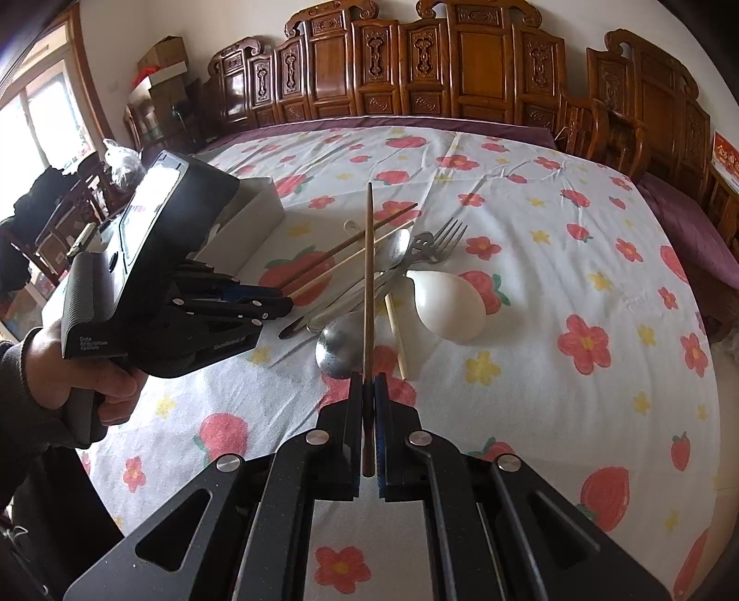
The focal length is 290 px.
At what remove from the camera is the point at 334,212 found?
1.100ft

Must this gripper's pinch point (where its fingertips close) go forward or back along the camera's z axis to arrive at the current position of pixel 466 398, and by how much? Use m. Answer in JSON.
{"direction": "forward", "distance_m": 0.047}

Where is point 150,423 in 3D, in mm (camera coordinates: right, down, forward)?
(-198, 101, 188)

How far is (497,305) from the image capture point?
0.714ft

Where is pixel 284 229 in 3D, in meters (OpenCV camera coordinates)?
(-0.103, -0.102, 0.330)

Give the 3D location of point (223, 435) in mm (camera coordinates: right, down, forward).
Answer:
(-108, 92, 180)

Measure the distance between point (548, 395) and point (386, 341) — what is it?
128mm

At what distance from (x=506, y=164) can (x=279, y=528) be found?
1.653ft

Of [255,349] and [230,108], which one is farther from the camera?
[230,108]

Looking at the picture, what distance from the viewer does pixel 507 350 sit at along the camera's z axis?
19.2 centimetres

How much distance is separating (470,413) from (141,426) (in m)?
0.282

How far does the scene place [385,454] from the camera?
0.075 m

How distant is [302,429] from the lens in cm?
17.8

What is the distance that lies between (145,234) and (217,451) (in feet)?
0.525

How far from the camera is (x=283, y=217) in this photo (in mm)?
345

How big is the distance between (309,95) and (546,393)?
1551 mm

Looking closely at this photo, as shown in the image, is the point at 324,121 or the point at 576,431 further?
the point at 324,121

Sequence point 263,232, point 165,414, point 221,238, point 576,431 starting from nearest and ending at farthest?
1. point 576,431
2. point 165,414
3. point 221,238
4. point 263,232

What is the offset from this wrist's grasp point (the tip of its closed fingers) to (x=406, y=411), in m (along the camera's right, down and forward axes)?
(0.013, -0.001, -0.034)

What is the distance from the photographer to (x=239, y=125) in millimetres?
1377

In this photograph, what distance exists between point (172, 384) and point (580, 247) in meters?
0.442

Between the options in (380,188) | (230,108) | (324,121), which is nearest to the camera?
(380,188)

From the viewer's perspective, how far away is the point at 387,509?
0.139 m

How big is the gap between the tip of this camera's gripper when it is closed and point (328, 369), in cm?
7.7

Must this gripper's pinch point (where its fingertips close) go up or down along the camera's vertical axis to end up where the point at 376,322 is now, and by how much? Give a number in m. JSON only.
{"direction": "up", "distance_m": 0.028}

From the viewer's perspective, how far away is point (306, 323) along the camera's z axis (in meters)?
0.234

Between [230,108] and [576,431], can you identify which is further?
[230,108]
